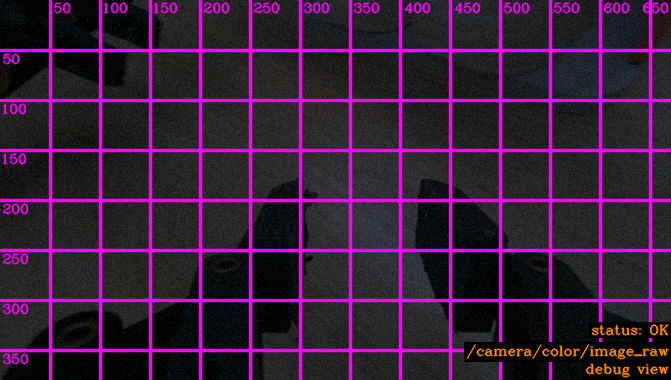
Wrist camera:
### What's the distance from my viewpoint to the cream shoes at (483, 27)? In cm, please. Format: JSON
{"answer_cm": 16.2}

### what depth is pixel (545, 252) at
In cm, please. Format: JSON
{"answer_cm": 15.1}

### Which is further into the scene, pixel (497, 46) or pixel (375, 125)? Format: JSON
{"answer": "pixel (375, 125)"}

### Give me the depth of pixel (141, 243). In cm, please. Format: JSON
{"answer_cm": 21.8}

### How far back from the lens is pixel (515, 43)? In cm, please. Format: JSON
{"answer_cm": 16.3}

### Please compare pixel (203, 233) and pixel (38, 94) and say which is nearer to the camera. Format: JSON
{"answer": "pixel (203, 233)"}

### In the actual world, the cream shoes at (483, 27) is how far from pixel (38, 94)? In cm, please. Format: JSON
{"answer_cm": 43.6}

